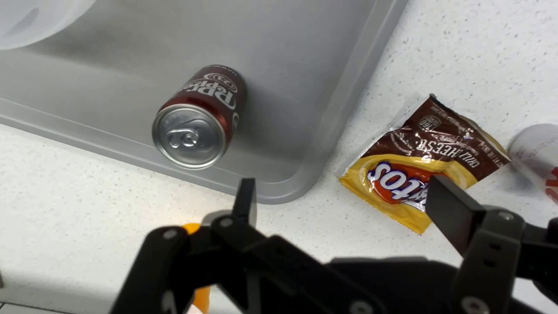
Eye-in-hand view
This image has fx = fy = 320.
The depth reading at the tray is 32.5 cm.
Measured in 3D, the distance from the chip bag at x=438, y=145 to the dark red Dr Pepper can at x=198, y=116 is 23.2 cm.
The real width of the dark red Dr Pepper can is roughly 5.4 cm.
